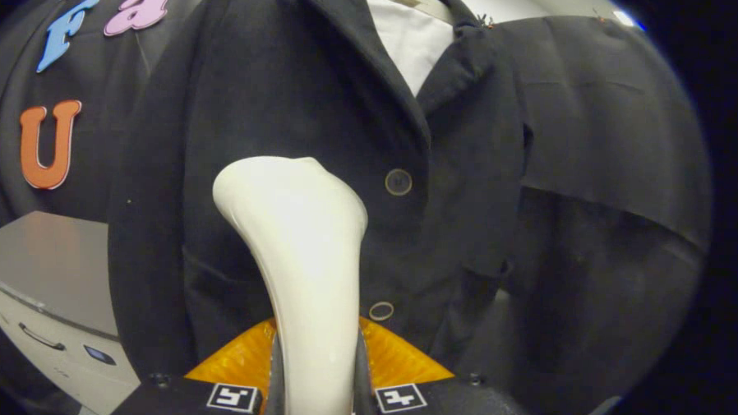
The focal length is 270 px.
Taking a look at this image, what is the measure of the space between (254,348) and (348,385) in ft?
0.15

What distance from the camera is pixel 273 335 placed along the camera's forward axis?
0.10 meters

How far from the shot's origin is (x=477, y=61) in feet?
0.69

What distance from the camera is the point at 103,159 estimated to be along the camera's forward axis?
38.7 centimetres

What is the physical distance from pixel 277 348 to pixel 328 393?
0.03 meters

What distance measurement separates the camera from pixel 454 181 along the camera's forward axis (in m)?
0.23

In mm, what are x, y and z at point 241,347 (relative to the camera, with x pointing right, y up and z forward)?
(-52, -70, 89)

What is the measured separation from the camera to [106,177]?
40.2cm

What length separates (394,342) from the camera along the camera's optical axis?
0.11 metres

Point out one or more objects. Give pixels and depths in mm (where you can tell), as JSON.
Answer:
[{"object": "black suit jacket", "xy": [300, 102]}, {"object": "grey-topped white cabinet", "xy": [45, 274]}, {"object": "cream-white garment steamer", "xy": [304, 258]}, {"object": "white shirt", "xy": [411, 40], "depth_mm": 201}]

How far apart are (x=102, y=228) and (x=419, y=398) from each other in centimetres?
54.9

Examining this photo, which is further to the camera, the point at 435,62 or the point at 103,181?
the point at 103,181

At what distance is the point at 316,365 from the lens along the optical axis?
0.288ft

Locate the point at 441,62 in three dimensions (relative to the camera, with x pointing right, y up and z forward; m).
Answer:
(0.074, 0.152, 0.202)

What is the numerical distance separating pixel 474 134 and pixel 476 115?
2.3 centimetres

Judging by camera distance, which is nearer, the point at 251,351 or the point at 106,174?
the point at 251,351

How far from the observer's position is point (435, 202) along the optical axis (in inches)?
8.72

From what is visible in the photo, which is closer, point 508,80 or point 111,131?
point 508,80
